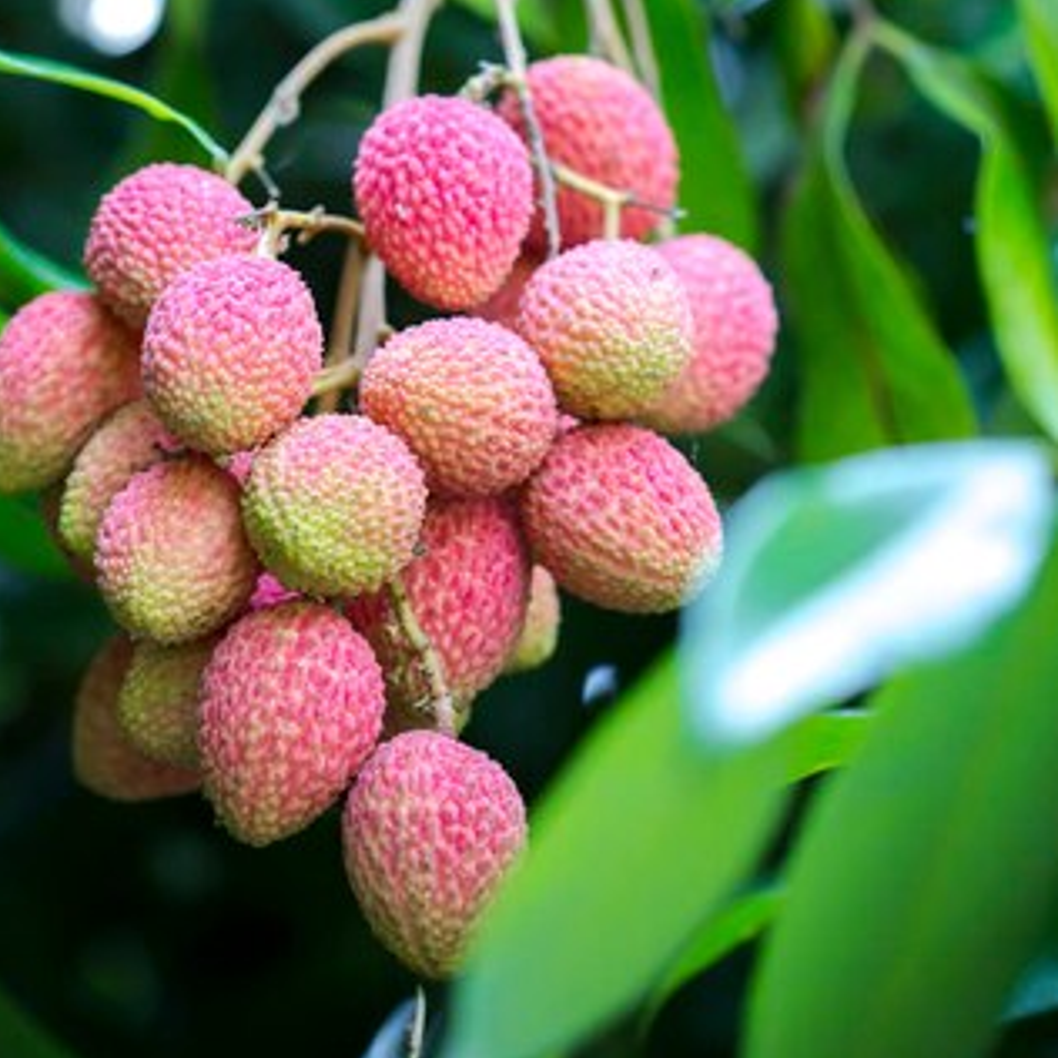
(1) For the bunch of lychee seen at [380, 497], is its width over 200 millimeters?
Solution: nope
(2) What's the depth of the unripe fruit seen at [286, 718] in this frame?
Solution: about 531 millimeters
(3) Measure the width of the unripe fruit seen at [286, 718] from the image.
Solution: about 27 millimeters
(4) Work out how far the bunch of lychee seen at [380, 497] is from the camera's viewpoint.
Solution: about 533 millimeters
(5) The unripe fruit seen at [286, 718]: how long?
Solution: about 38 millimeters
